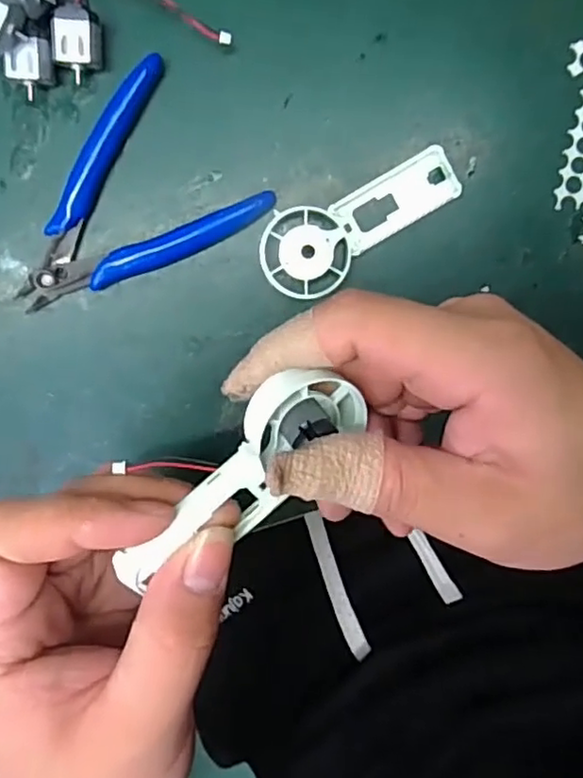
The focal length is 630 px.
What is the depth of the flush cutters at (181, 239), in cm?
28.1
